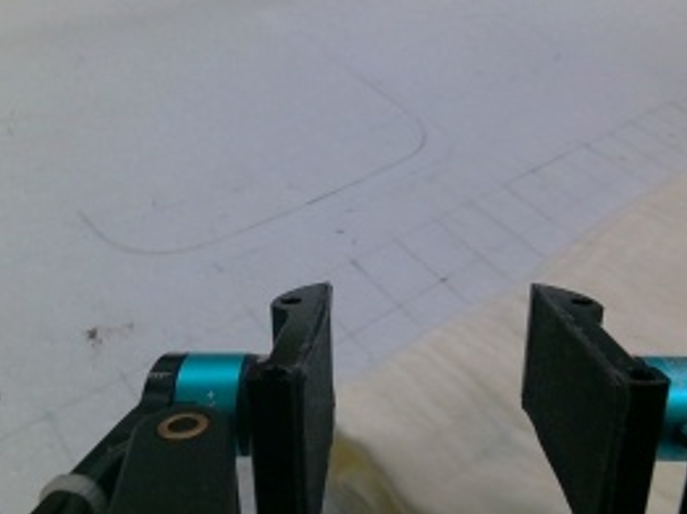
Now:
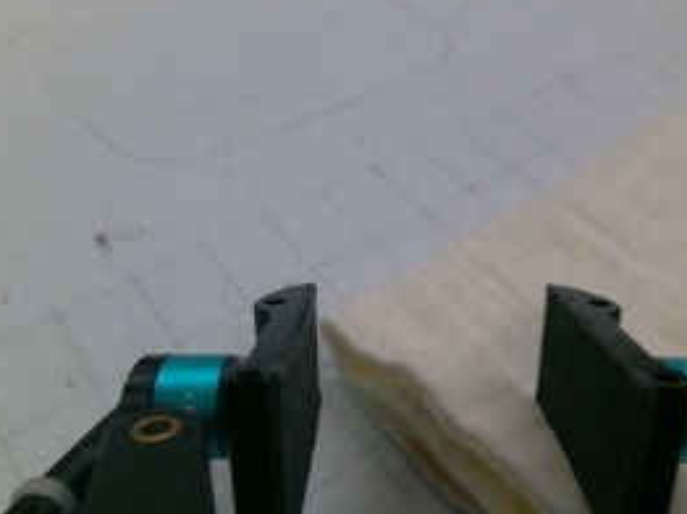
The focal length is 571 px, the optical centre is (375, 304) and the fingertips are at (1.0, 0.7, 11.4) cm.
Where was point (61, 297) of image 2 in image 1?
[53, 394]
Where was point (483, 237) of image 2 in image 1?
[451, 329]
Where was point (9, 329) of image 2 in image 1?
[1, 428]
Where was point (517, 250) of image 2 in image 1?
[479, 340]
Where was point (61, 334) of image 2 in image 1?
[52, 432]
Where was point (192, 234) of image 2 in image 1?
[180, 329]
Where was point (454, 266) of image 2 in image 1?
[425, 354]
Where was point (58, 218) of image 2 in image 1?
[51, 312]
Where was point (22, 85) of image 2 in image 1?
[17, 173]
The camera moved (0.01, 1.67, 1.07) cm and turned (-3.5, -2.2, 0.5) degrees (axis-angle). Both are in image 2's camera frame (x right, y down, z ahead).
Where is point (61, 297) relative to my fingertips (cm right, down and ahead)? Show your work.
In image 1: (53, 394)
Lens distortion: small
With the camera's turn undone = (53, 394) rotated by (3.5, 2.2, -0.5) degrees = (84, 360)
Parallax in y = 360 − 297 = 63 px
Pixels from centre = 360 − 304 = 56 px
Depth = (focal length × move down − pixels from centre × move ahead) ÷ parallax = (571 × 1.67 − 56 × 1.07) ÷ 63 = (953.57 − 59.92) ÷ 63 = 893.65 ÷ 63 = 14.2 cm
Right of the camera = (x − centre x) × depth ÷ focal length = (61 − 375) × 14.2 ÷ 571 = -7.8 cm
Down from the camera = (y − centre y) × depth ÷ focal length = (297 − 304) × 14.2 ÷ 571 = -0.2 cm
From the fingertips = (right, down, depth) − fingertips = (-7.8, -0.2, 14.2) − (1.0, 0.7, 11.4) = (-8.8, -0.9, 2.8) cm
Would closing now pinch that exact spot? no
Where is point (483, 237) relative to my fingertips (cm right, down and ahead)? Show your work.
In image 1: (451, 329)
Lens distortion: small
With the camera's turn undone = (451, 329) rotated by (3.5, 2.2, -0.5) degrees = (473, 293)
Parallax in y = 293 − 237 = 56 px
Pixels from centre = 293 − 304 = -11 px
Depth = (focal length × move down − pixels from centre × move ahead) ÷ parallax = (571 × 1.67 − (-11) × 1.07) ÷ 56 = (953.57 − (-11.77)) ÷ 56 = 965.34 ÷ 56 = 17.2 cm
Right of the camera = (x − centre x) × depth ÷ focal length = (483 − 375) × 17.2 ÷ 571 = 3.3 cm
Down from the camera = (y − centre y) × depth ÷ focal length = (237 − 304) × 17.2 ÷ 571 = -2.0 cm
From the fingertips = (right, down, depth) − fingertips = (3.3, -2.0, 17.2) − (1.0, 0.7, 11.4) = (2.3, -2.7, 5.8) cm
Would closing now pinch that exact spot? no
